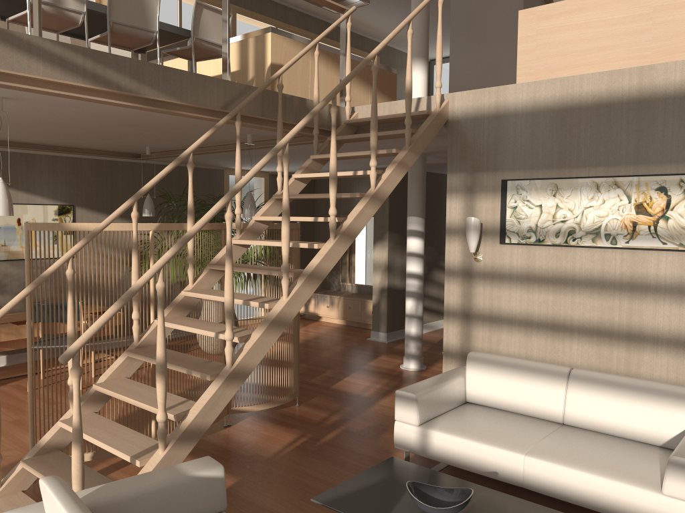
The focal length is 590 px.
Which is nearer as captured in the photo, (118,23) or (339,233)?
(339,233)

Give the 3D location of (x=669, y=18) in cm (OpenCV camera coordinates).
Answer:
(215, -157, 391)

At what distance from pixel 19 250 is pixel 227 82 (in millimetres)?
3738

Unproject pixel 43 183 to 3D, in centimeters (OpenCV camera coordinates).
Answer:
(-342, -84, 678)

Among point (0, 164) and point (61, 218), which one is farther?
point (61, 218)

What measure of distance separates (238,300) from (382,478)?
134 centimetres

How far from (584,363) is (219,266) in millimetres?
2638

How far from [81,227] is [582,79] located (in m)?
3.48

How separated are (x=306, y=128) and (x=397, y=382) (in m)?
2.74

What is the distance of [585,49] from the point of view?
14.0ft

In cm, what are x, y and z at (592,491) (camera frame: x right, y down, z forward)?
(129, 122, 307)

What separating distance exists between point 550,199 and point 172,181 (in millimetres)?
5437

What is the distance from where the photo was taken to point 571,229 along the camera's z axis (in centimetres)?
417

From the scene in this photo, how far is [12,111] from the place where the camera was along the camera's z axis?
454 centimetres

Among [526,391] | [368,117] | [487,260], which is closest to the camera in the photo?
[526,391]

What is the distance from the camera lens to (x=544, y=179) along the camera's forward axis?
4.27 m

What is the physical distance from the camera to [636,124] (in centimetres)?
389

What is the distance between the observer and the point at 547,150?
4.27 metres

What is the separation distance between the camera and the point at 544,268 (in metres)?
4.32

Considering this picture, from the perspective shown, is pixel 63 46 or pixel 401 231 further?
pixel 401 231

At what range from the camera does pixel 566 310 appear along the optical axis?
4230 mm

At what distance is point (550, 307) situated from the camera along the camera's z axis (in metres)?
4.31

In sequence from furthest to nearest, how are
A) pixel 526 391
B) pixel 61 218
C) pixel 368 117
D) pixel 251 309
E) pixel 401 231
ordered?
pixel 251 309, pixel 401 231, pixel 61 218, pixel 368 117, pixel 526 391
